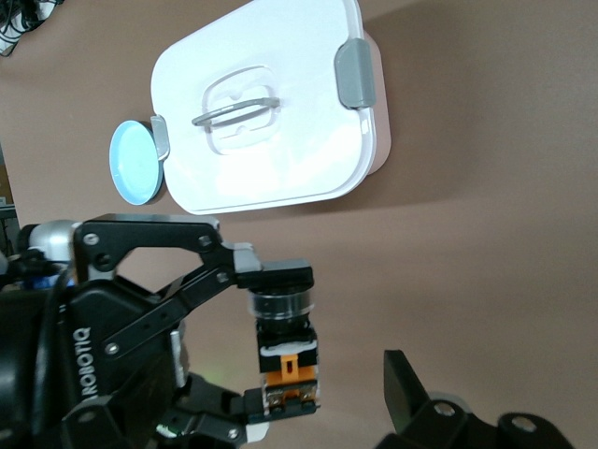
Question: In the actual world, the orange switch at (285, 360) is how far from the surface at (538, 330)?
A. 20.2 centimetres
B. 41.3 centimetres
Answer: B

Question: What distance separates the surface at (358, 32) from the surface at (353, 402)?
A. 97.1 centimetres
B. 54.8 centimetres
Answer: B

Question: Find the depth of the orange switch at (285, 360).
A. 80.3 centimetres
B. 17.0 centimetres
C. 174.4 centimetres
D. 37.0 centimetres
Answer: B

